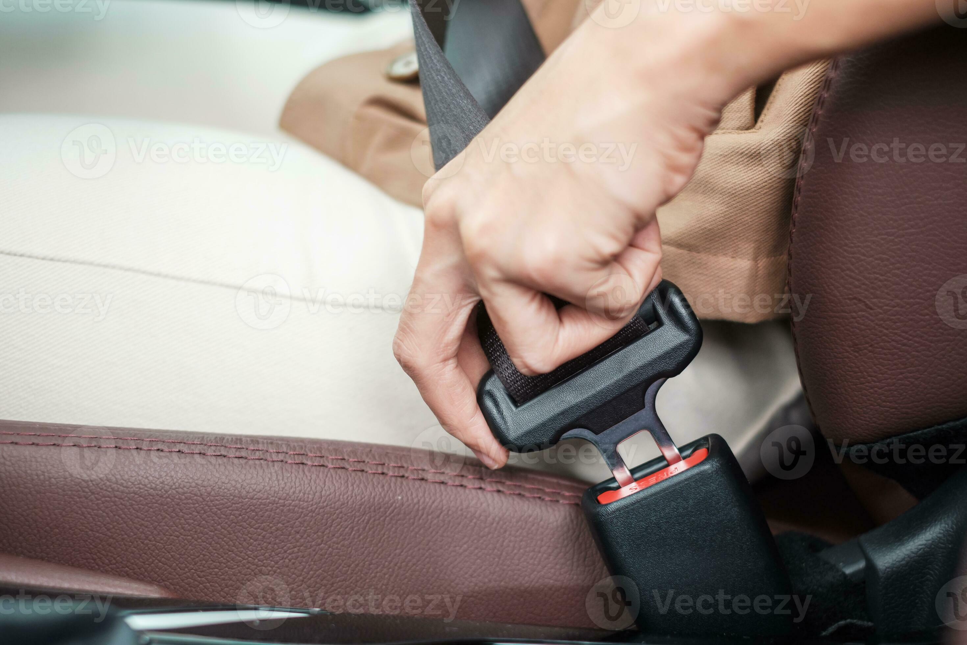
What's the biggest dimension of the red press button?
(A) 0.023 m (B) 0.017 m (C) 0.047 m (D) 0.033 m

D

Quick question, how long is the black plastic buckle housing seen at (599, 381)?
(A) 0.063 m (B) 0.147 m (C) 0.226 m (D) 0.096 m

A

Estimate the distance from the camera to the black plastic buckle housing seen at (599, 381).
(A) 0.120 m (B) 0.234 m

B

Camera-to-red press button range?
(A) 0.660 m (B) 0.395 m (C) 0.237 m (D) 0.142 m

C

